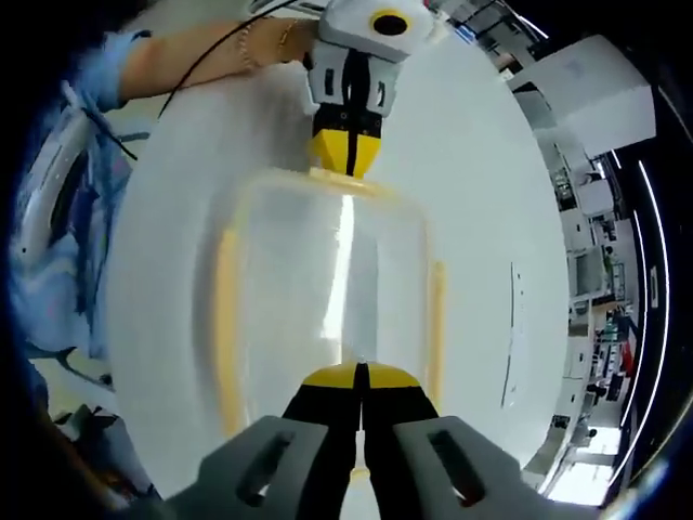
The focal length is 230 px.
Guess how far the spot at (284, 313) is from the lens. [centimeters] 16.8 cm.
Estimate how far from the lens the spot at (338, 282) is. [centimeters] 19.2 cm.
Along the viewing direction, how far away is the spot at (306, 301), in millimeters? 178 mm.
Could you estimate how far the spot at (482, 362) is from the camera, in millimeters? 270 mm.
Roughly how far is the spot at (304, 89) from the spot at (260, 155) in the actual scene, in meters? 0.112 m.
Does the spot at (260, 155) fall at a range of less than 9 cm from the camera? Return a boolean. False
